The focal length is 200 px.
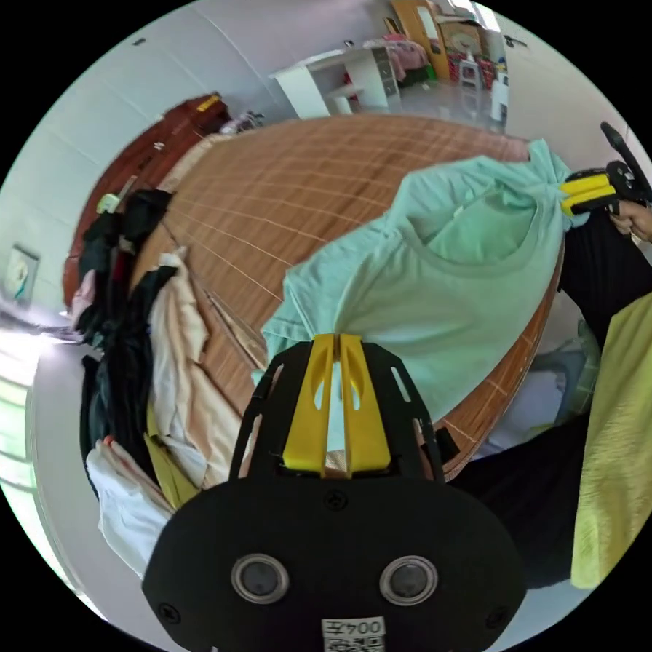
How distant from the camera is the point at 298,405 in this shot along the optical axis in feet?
0.252

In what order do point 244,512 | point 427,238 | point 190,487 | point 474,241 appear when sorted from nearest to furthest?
point 244,512
point 474,241
point 427,238
point 190,487

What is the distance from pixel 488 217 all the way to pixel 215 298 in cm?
48.3

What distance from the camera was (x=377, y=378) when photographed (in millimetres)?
88

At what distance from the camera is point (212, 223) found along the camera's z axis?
52.7cm

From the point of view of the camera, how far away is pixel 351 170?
0.364m

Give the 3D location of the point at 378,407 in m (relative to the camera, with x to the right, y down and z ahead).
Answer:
(0.020, 0.032, 0.075)

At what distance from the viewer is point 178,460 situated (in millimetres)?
286

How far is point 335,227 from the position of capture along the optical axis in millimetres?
330

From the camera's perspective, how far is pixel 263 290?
13.73 inches

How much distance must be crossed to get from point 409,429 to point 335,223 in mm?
344

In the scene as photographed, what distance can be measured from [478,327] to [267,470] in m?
0.228

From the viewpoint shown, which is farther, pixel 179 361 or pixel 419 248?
pixel 179 361

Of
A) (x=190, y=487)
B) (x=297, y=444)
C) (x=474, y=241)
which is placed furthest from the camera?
(x=190, y=487)

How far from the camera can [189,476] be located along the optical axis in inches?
11.06

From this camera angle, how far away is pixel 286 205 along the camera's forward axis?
40.2 cm

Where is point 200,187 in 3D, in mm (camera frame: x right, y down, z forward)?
(-591, -657, 742)

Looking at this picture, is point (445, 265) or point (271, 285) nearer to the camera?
point (445, 265)

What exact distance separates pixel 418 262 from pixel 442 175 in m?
0.139

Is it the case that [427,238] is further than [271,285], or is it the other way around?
[271,285]

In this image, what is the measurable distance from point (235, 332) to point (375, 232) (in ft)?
0.929

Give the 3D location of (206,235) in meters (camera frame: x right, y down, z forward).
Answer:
(-0.350, -0.269, 0.517)

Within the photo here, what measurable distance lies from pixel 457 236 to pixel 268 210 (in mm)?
396
